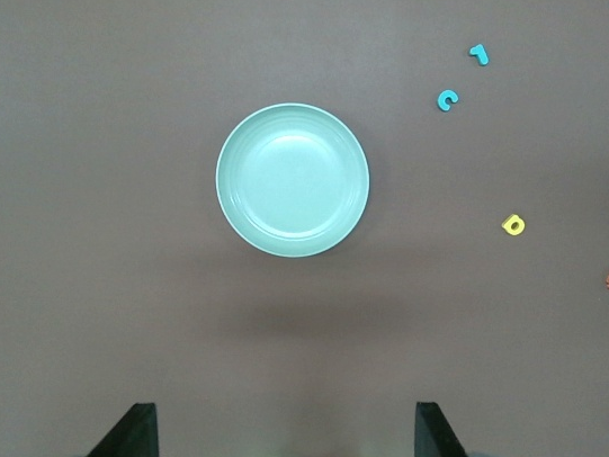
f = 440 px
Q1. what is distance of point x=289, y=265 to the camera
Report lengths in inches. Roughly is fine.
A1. 24 inches

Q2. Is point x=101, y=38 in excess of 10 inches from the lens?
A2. yes

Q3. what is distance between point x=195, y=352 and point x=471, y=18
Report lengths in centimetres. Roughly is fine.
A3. 59 centimetres

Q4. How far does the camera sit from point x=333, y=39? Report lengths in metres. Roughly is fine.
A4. 0.55 metres

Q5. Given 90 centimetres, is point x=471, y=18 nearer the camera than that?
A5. yes

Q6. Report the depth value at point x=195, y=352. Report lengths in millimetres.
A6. 646 millimetres

